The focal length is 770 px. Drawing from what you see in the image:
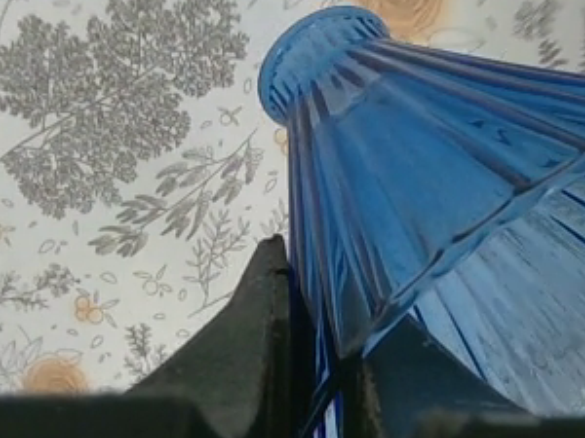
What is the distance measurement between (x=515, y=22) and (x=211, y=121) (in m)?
0.154

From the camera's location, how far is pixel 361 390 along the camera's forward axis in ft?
0.261

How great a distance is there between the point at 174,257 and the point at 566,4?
8.96 inches

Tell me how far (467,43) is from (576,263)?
20.8 cm

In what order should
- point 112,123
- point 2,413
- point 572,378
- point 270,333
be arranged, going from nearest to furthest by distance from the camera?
point 2,413, point 270,333, point 572,378, point 112,123

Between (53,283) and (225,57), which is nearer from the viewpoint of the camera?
(225,57)

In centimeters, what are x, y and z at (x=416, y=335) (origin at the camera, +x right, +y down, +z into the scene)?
(1.6, 1.5, 9.8)

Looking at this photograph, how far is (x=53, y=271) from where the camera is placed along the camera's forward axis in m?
0.420

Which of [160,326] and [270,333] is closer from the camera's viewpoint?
[270,333]

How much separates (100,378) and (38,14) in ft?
0.644

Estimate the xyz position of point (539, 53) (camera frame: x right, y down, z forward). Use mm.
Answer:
(112, -75, 337)

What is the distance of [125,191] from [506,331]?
27.8cm

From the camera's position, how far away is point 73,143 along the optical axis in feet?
1.325

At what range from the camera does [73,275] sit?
417 millimetres

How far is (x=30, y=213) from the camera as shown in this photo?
16.43 inches

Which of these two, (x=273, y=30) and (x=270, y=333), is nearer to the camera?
(x=270, y=333)

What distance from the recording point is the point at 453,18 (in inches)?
13.53

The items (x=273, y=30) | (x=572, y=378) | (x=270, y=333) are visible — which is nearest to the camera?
(x=270, y=333)

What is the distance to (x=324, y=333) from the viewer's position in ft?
0.328

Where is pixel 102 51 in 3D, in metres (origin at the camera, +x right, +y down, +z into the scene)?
(-0.097, -0.086, 0.391)

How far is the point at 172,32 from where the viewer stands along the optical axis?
0.380 metres

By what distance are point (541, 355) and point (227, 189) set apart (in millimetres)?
247

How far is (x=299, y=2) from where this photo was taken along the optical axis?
1.184 ft
